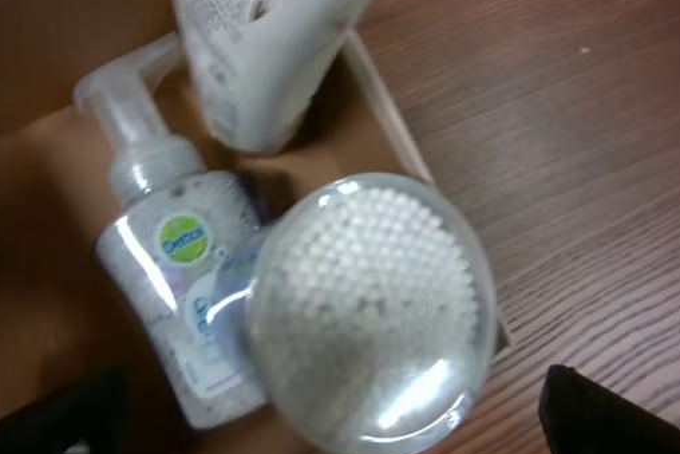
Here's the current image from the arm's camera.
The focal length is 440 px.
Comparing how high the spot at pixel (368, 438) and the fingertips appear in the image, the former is lower.
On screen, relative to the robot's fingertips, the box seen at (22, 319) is higher.
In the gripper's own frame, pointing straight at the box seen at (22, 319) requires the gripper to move down.
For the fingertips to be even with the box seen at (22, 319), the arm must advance 10.2cm.
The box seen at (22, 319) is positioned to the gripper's left.
